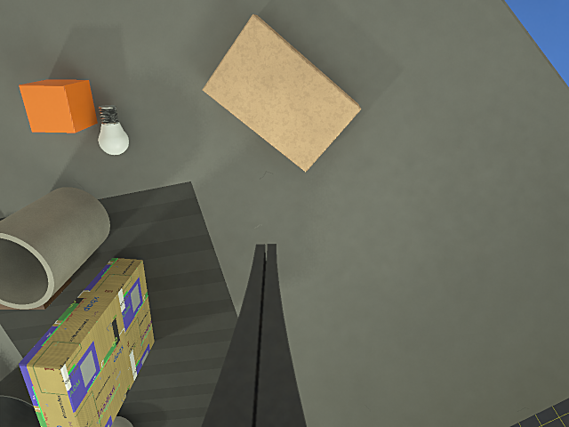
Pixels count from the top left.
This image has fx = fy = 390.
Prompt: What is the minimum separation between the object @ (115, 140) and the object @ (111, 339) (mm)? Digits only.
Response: 100

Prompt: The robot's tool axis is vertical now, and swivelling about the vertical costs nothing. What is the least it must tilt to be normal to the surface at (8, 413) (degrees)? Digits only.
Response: 83

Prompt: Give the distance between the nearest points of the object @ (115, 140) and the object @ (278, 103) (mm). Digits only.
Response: 69

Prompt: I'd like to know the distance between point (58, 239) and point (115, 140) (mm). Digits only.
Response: 80

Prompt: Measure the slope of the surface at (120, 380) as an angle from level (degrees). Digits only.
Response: 90

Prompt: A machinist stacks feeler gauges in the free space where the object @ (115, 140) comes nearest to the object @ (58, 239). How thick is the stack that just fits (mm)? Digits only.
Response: 49

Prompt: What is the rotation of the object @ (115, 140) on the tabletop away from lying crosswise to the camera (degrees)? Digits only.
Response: 90

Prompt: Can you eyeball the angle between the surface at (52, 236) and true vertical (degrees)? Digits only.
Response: 1

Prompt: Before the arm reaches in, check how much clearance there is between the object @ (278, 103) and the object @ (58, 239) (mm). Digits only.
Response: 137

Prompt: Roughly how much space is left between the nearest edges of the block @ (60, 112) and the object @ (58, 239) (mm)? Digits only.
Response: 52

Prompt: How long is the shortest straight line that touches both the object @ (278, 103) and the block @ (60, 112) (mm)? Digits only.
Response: 88

